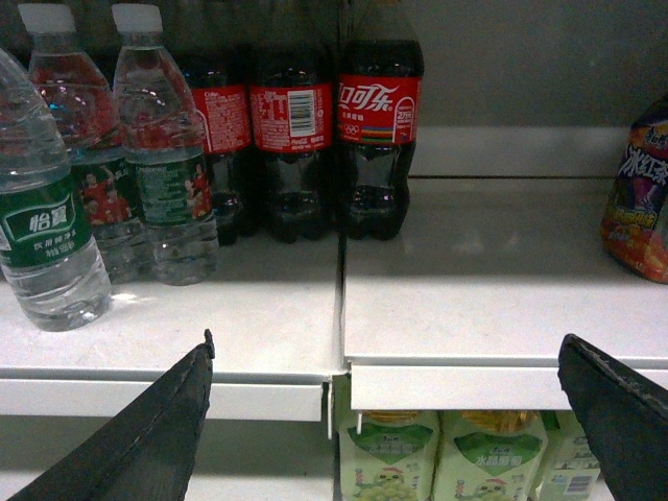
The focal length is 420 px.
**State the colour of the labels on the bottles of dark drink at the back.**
The labels are red.

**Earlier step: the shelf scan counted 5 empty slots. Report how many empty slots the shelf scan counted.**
The shelf scan counted 5 empty slots.

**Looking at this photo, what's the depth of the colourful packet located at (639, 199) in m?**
0.365

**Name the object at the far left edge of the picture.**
A clear plastic water bottle

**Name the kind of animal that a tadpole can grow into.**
A tadpole can grow into a frog.

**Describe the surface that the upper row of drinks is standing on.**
The drinks are standing on a white shelf.

